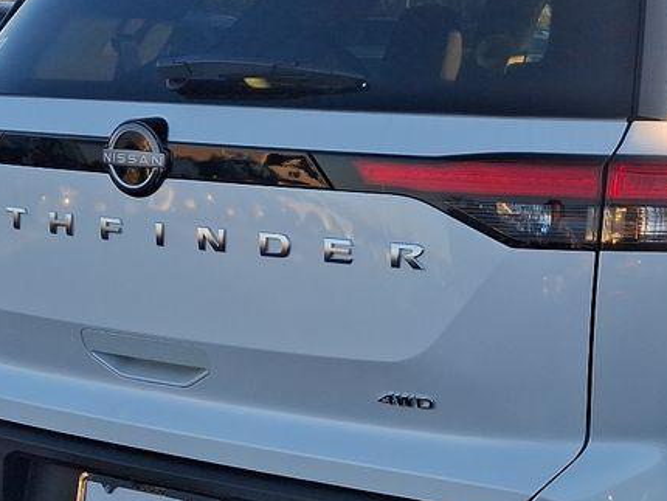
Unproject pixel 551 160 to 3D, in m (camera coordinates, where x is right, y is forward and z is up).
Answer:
(0.34, 2.36, 0.14)

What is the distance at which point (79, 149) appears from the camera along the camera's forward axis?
2.82 m

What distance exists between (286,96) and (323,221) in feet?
0.84

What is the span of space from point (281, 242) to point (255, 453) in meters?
0.36

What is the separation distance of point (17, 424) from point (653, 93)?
4.43 feet

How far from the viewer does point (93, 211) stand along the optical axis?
2.80m

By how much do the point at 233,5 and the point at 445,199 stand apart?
69 cm

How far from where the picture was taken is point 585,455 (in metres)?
2.34

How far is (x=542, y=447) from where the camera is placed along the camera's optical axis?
2360 millimetres

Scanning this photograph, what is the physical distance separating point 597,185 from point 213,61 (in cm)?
78

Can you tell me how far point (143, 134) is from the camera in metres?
2.70

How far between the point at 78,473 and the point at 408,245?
0.81m

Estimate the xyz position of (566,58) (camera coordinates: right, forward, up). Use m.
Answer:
(0.38, 2.47, 0.32)

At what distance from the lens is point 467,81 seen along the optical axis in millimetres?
2509

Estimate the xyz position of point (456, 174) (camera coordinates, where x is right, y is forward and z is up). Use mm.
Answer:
(196, 2397, 121)

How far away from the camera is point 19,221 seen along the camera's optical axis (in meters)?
2.93

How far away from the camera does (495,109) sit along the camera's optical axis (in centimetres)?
246

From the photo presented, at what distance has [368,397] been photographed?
2.50m
